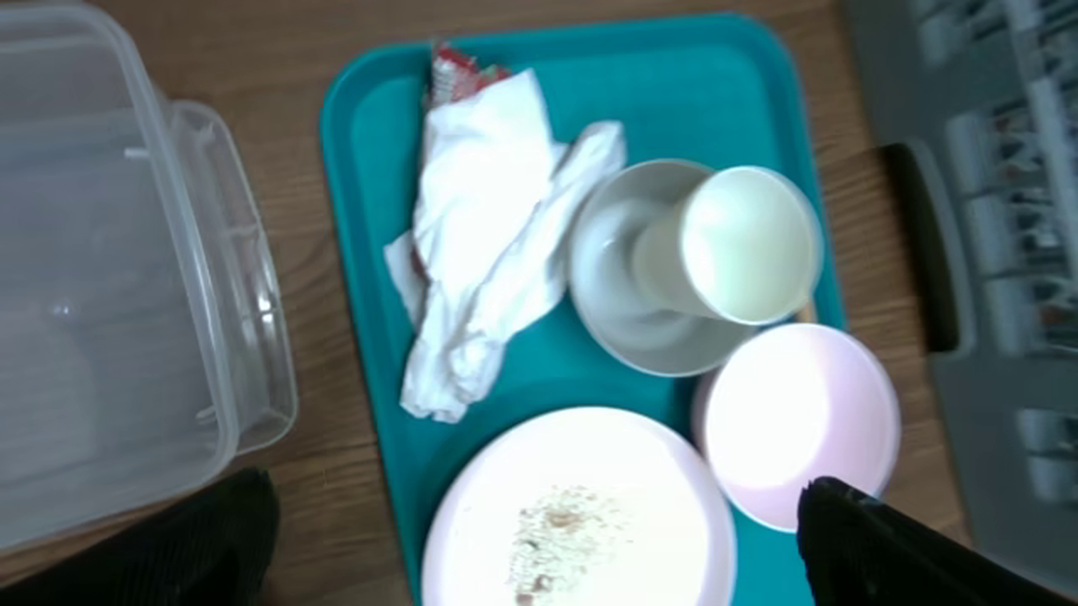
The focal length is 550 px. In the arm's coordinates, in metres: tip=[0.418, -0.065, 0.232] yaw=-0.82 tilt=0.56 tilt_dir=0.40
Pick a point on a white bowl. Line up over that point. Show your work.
White bowl: at (795, 414)
Going straight down, the gripper lands at: (457, 392)
Error right in the image: about 0.224 m
Error up in the image: about -0.020 m
Image right, in the arm's axes = (cos(yaw), sin(yaw)) = (cos(-0.82), sin(-0.82)) = (0.682, -0.731)
Image up, in the arm's axes = (-sin(yaw), cos(yaw)) = (0.731, 0.682)
Move = error right * image right + error up * image up = 0.224 * (0.682, -0.731) + (-0.020) * (0.731, 0.682) = (0.138, -0.177) m
Target = tip + move = (0.418, -0.065) + (0.138, -0.177) = (0.556, -0.242) m
Distance to move = sqrt(0.138^2 + (-0.177)^2) = 0.224 m
Already lined up (within 0.02 m)? 0.224 >= 0.02, so no
